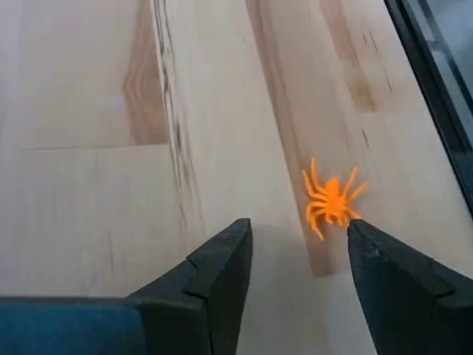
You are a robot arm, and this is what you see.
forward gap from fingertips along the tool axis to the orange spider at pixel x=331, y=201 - 2 centimeters
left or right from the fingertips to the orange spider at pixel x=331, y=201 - Right
